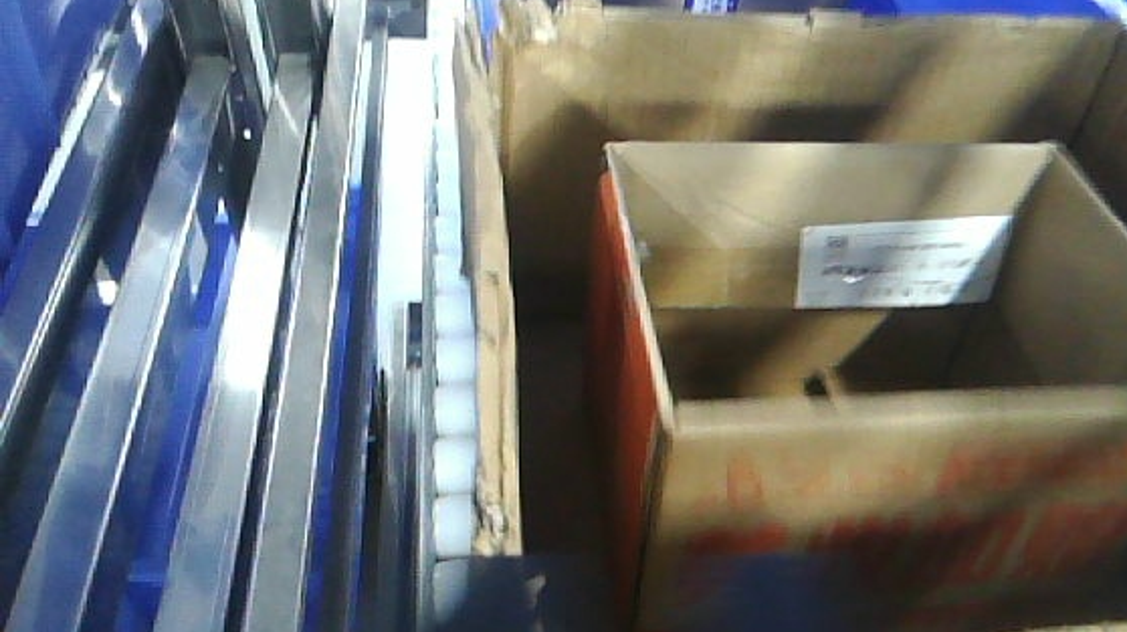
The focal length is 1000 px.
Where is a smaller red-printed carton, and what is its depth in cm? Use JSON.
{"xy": [909, 366], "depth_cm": 46.1}
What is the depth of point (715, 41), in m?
0.416
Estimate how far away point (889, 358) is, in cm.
45.4
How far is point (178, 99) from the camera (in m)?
0.688
